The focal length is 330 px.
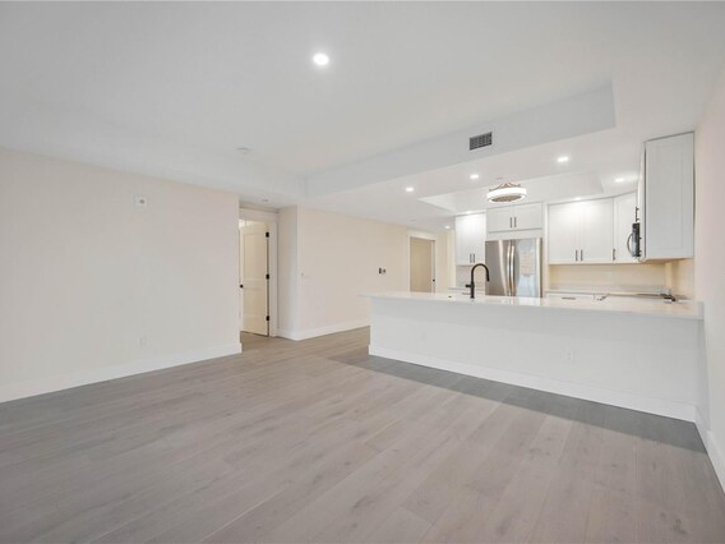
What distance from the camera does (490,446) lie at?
229 cm

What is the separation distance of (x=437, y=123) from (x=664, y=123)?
1.84 meters

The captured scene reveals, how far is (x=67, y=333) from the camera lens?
3600 millimetres

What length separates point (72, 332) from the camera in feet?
11.9

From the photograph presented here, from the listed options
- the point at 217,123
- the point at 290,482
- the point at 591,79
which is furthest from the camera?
the point at 217,123

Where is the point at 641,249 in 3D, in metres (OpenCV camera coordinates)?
(2.70, -0.22, 3.16)

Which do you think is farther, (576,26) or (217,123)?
(217,123)

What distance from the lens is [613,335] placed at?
2.97 metres

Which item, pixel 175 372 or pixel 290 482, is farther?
pixel 175 372

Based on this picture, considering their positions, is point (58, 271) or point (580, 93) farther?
point (58, 271)

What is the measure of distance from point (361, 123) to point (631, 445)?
11.4 ft

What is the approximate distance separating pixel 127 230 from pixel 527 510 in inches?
185

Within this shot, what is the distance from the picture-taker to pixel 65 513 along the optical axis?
1.71m

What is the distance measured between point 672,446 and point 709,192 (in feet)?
5.80

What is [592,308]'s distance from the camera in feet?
9.20

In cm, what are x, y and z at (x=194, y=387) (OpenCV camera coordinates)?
(-181, 125, 358)

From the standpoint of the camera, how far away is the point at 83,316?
3710 mm

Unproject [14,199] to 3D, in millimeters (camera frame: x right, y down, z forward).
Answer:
(-3421, -710, 3280)

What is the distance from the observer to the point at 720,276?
2.00 metres

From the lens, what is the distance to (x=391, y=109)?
9.98 ft

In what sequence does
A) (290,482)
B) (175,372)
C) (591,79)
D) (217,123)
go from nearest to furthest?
(290,482), (591,79), (217,123), (175,372)

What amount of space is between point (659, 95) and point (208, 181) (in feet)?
15.2

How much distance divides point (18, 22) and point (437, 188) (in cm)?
404
